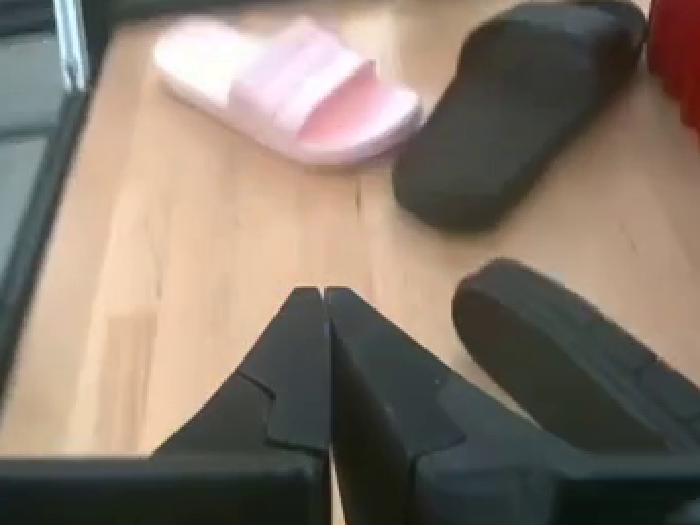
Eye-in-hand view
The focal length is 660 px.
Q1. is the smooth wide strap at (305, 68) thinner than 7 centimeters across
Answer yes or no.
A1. No

